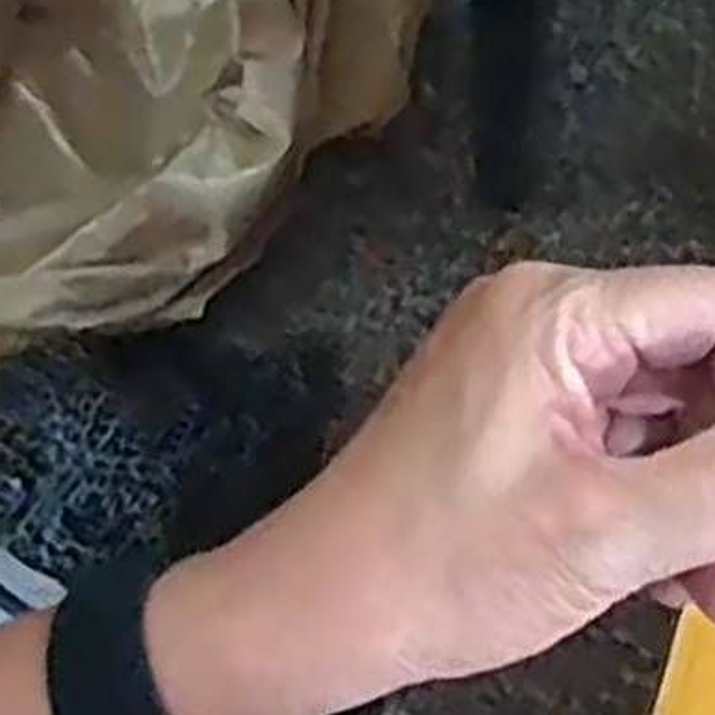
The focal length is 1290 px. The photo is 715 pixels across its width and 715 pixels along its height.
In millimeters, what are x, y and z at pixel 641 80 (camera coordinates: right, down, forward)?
(198, -193, 870)

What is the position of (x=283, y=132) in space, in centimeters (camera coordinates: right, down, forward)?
(-4.4, -13.5, 76.5)

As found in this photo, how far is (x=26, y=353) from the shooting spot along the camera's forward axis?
0.84 metres

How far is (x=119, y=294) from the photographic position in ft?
2.70

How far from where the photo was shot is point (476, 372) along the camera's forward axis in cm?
25.1

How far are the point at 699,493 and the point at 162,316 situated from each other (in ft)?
2.07

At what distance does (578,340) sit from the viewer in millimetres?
252

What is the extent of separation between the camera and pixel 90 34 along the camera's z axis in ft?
2.93

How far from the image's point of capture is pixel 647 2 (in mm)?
879

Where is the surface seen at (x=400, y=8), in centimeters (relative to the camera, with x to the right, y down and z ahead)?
(2.7, -22.3, 80.2)

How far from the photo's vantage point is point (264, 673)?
25.4 cm

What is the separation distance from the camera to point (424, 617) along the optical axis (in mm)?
244

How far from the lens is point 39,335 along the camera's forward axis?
0.82m
